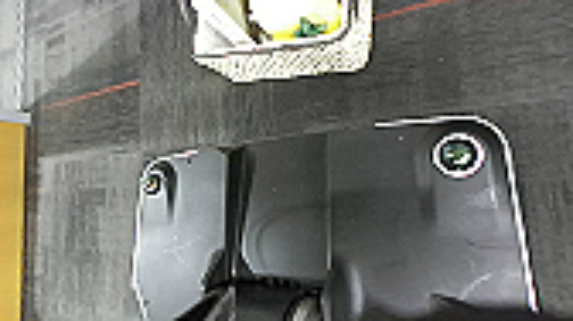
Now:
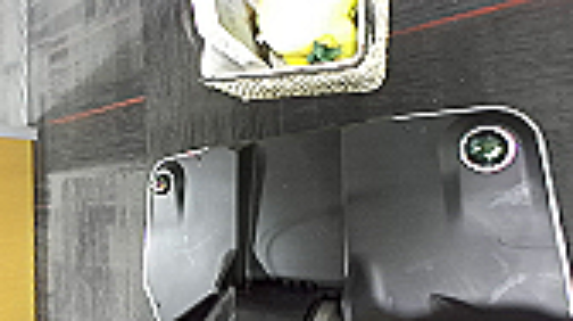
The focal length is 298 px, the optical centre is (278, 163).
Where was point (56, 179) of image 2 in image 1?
[48, 162]
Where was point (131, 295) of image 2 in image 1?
[118, 276]
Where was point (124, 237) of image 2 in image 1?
[114, 219]
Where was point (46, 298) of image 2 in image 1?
[32, 282]
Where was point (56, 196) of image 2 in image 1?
[47, 179]
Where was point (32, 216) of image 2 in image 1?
[22, 200]
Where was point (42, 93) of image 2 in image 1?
[37, 79]
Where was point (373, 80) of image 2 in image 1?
[357, 58]
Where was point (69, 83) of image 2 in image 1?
[65, 69]
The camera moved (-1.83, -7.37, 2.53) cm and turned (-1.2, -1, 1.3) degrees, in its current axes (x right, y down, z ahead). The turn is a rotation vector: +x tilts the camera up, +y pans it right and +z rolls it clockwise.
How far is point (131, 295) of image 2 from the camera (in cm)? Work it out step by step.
Match in image 1: (118, 276)
Lens distortion: small
With the camera's turn undone = (118, 276) rotated by (1.2, 1, -1.3) degrees = (128, 271)
Parallax in y = 271 − 295 = -24 px
Pixels from centre = 271 − 163 = 108 px
Depth = (focal length × move down − pixels from centre × move ahead) / parallax = (298 × (-7.37) − 108 × 2.53) / (-24) = (-2196.26 − 273.24) / (-24) = -2469.5 / (-24) = 102.9 cm
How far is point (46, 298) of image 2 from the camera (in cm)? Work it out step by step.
Match in image 1: (32, 282)
Lens distortion: small
With the camera's turn undone = (32, 282) rotated by (1.2, 1, -1.3) degrees = (45, 279)
Parallax in y = 279 − 298 = -19 px
Pixels from centre = 279 − 163 = 116 px
Depth = (focal length × move down − pixels from centre × move ahead) / parallax = (298 × (-7.37) − 116 × 2.53) / (-19) = (-2196.26 − 293.48) / (-19) = -2489.74 / (-19) = 131.0 cm
